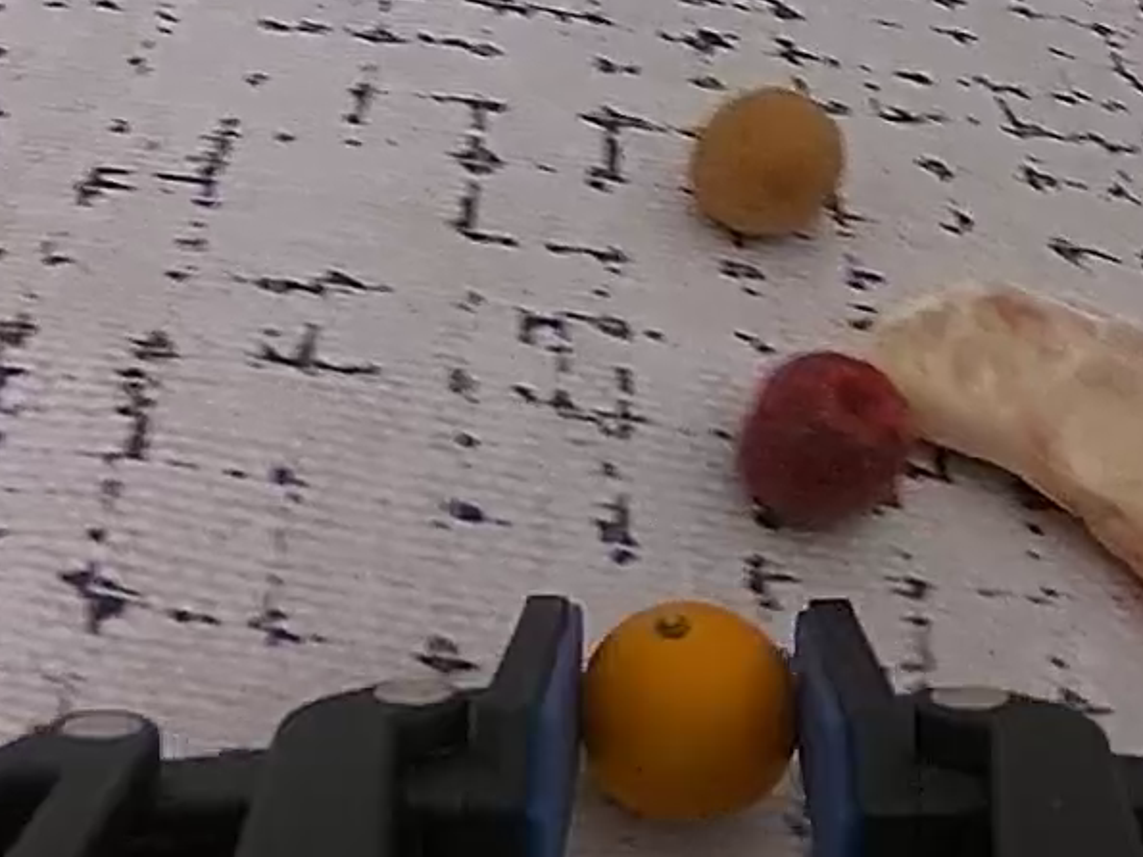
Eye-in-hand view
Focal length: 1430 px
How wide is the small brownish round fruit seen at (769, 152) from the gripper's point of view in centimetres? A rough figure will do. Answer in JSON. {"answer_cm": 3}
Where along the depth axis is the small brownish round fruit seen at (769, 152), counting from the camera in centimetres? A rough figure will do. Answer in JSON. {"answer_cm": 24}
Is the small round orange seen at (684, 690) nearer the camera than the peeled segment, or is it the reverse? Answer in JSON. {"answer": "small round orange"}
